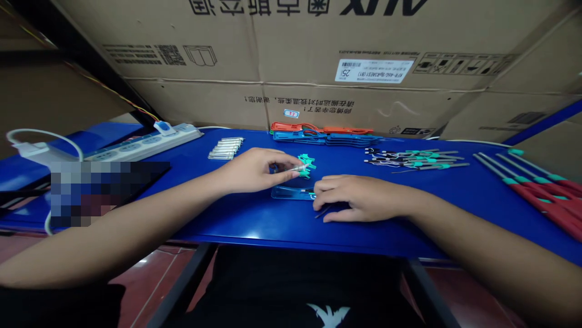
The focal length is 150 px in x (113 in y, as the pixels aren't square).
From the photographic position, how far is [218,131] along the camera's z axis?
484mm

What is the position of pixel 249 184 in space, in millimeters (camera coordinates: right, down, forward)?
(-61, 36, 193)

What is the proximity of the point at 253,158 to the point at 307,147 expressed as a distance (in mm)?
237

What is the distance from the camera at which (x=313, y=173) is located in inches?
12.81

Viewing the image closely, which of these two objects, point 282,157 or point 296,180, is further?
point 296,180

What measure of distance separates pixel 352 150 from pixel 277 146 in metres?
0.212

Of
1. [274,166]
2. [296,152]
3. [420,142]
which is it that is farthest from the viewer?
[420,142]

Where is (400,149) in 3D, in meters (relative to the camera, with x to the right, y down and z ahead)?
(0.288, -0.051, 0.402)

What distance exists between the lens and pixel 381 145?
0.423 meters

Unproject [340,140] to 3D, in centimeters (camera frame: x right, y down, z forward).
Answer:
(12.4, -8.6, 41.0)

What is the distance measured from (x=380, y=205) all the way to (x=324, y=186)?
80 mm

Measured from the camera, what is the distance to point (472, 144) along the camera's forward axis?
0.453 meters

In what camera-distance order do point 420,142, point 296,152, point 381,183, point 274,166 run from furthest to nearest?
point 420,142, point 296,152, point 274,166, point 381,183

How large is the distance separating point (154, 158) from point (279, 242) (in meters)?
0.414

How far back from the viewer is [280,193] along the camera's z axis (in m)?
0.279

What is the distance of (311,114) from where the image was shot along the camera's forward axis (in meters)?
0.411

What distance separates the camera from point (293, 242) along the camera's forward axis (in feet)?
0.741

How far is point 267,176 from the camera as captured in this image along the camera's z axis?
204 millimetres

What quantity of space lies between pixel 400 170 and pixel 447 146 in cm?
23.8

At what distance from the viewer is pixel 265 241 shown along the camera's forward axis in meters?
0.228

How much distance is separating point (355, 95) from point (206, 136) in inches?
18.09
